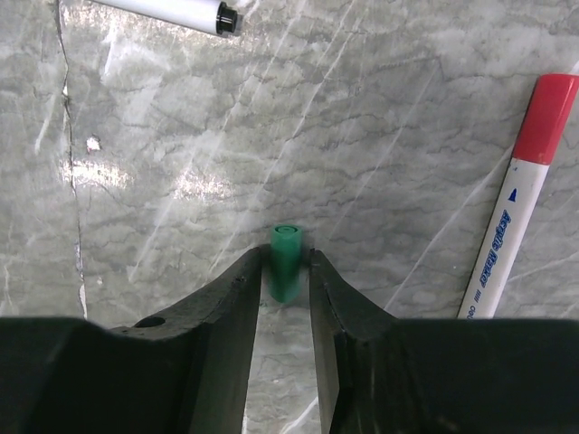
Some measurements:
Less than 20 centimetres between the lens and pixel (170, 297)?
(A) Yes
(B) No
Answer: A
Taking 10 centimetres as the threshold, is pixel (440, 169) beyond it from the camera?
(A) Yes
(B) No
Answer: A
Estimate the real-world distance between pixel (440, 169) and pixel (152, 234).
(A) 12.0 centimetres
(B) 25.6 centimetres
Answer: A
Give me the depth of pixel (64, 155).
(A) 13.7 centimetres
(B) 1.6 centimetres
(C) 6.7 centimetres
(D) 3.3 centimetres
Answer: A
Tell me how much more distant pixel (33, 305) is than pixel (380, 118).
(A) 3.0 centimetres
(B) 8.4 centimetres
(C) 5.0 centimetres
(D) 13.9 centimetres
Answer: A
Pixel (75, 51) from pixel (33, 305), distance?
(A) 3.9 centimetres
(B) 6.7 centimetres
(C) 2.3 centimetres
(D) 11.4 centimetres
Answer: D
